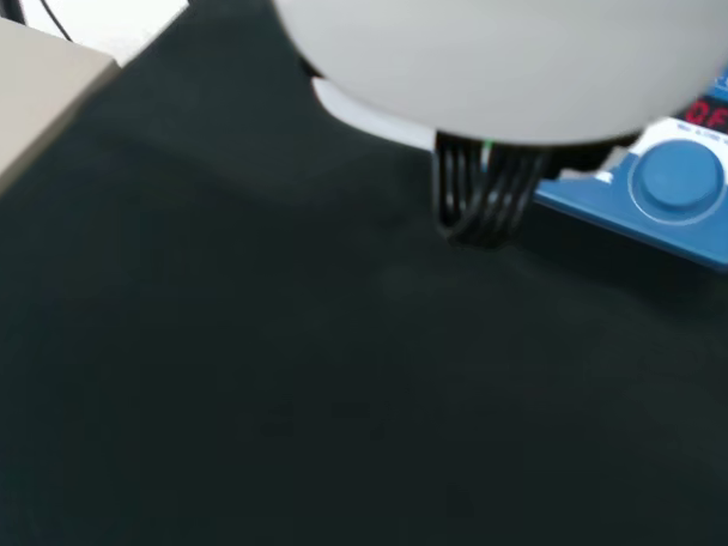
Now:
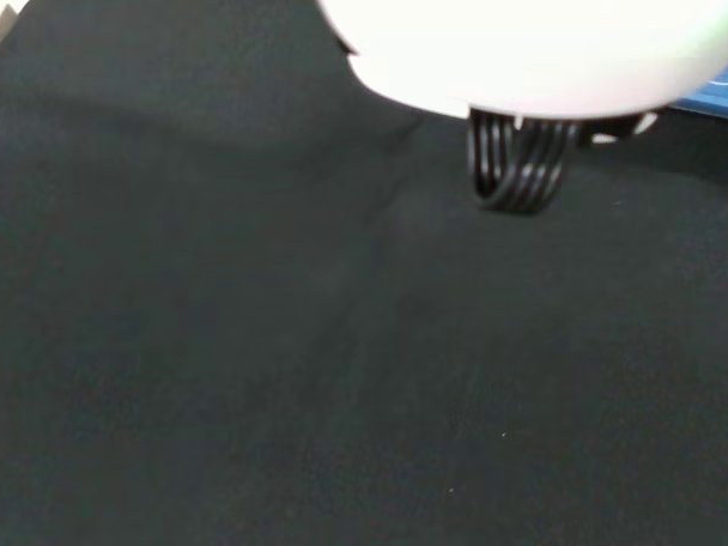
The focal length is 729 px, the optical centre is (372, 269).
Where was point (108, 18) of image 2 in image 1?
[192, 82]
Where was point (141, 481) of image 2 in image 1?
[130, 454]
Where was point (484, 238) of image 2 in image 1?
[451, 311]
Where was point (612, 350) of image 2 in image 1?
[535, 421]
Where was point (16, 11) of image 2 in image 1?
[119, 65]
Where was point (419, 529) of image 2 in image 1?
[344, 536]
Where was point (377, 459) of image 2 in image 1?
[324, 473]
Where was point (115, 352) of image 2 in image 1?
[134, 346]
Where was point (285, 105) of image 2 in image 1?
[316, 175]
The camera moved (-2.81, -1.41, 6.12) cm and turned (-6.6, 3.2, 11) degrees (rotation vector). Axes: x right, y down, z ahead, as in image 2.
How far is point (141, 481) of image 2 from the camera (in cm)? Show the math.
In image 1: (130, 454)
Lens distortion: small
With the camera's turn undone = (130, 454) rotated by (6.6, -3.2, -11) degrees = (123, 416)
Shift in y = 416 - 481 = -65 px
Pixels from centre = 416 - 269 = 147 px
Depth = (focal length * move down - pixels from centre * move ahead) / shift = (729 * (-1.41) - 147 * 6.12) / (-65) = (-1027.89 - 899.64) / (-65) = -1927.53 / (-65) = 29.7 cm
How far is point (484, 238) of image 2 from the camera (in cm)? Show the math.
In image 1: (451, 311)
Lens distortion: small
With the camera's turn undone = (451, 311) rotated by (6.6, -3.2, -11) degrees = (409, 216)
Shift in x = 409 - 484 = -75 px
Pixels from centre = 409 - 372 = 37 px
Depth = (focal length * move right - pixels from centre * move ahead) / shift = (729 * (-2.81) - 37 * 6.12) / (-75) = (-2048.49 - 226.44) / (-75) = -2274.93 / (-75) = 30.3 cm
